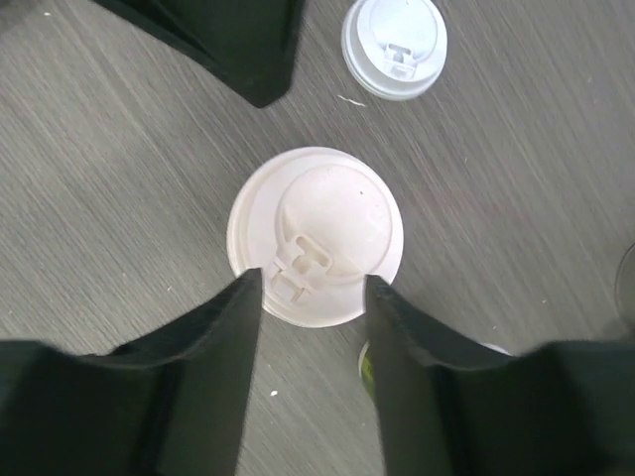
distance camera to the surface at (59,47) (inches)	10.3
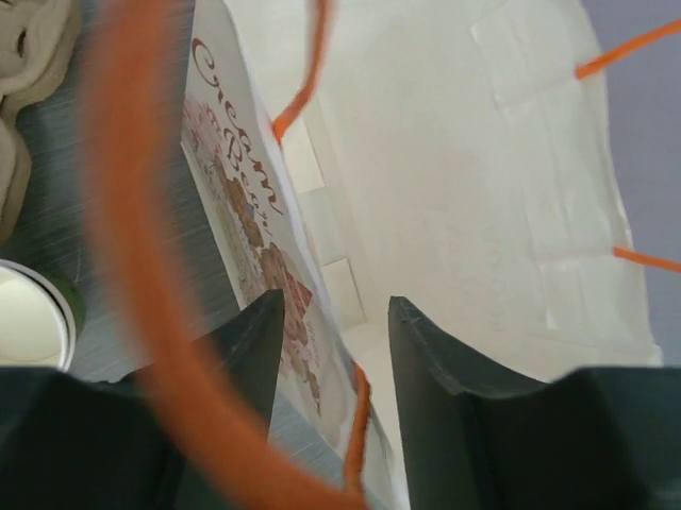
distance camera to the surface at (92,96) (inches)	12.8
